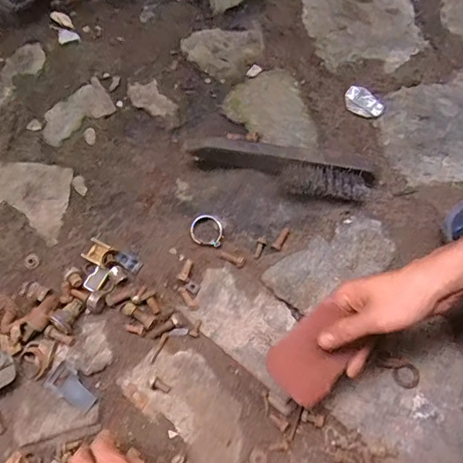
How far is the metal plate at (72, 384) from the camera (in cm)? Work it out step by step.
Edge pixels: (52, 370), (94, 404)
Actual size ≈ 6.3 cm
Size in the image = √((94 − 52)² + (404 − 370)²) = 54 px
Focal length ≈ 440 px
Distance from the camera = focal length × actual size ÷ size in the image = 440 × 6.3 ÷ 54 = 51.3 cm
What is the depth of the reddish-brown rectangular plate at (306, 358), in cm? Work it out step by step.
Edge pixels: (273, 378), (344, 311)
Actual size ≈ 9.6 cm
Size in the image = √((344 − 273)² + (378 − 311)²) = 98 px
Distance from the camera = focal length × actual size ÷ size in the image = 440 × 9.6 ÷ 98 = 43.1 cm
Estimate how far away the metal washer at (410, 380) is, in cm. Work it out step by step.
Edge pixels: (393, 376), (419, 376)
Actual size ≈ 3.0 cm
Size in the image = 419 − 393 = 26 px
Distance from the camera = focal length × actual size ÷ size in the image = 440 × 3.0 ÷ 26 = 50.8 cm
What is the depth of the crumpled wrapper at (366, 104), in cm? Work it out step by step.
Edge pixels: (347, 89), (379, 116)
Actual size ≈ 5.7 cm
Size in the image = √((379 − 347)² + (116 − 89)²) = 42 px
Distance from the camera = focal length × actual size ÷ size in the image = 440 × 5.7 ÷ 42 = 59.7 cm
